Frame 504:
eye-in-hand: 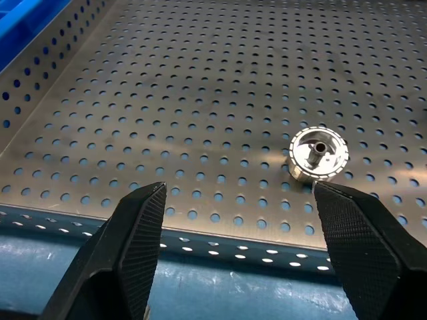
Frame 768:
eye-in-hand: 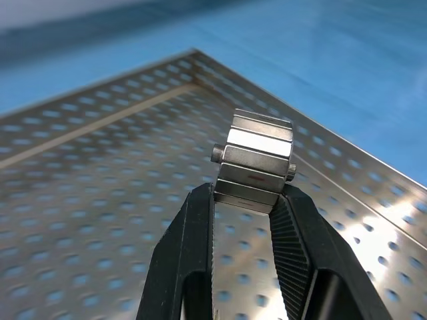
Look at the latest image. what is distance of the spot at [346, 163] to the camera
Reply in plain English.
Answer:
Somewhere near 0.211 m.
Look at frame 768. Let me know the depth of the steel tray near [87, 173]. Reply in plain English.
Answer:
Roughly 0.219 m from the viewpoint.
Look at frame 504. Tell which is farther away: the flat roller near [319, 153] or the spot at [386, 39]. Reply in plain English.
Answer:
Probably the spot at [386, 39].
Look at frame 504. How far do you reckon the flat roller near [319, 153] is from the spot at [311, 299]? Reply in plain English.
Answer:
My estimate is 0.102 m.
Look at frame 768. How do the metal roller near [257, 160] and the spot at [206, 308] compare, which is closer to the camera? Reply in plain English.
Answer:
That's the spot at [206, 308].
